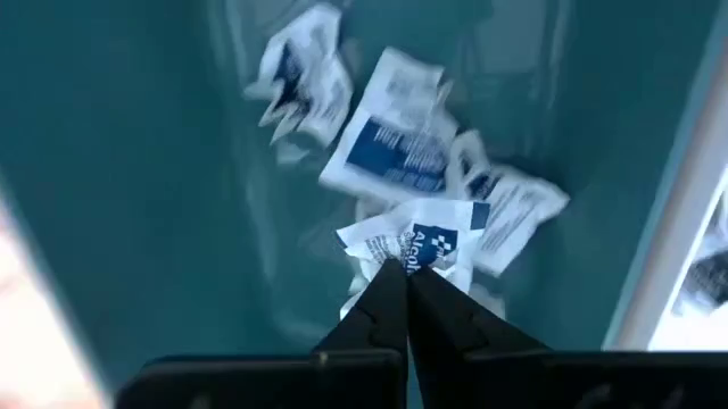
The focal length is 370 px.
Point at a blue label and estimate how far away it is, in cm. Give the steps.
Location: (400, 155)
Endpoints: (355, 142), (444, 168)
Apparent size = sqrt((444 - 355)**2 + (168 - 142)**2) = 93 px
Actual size ~ 3.2 cm
Depth = focal length * actual size / apparent size = 370 * 3.2 / 93 = 12.7 cm
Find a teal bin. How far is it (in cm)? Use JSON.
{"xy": [178, 227], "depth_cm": 11.8}
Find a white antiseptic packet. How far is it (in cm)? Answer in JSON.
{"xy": [527, 199], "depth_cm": 13.0}
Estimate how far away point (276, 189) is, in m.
0.149
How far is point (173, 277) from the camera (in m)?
0.118
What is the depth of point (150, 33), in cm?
10.0
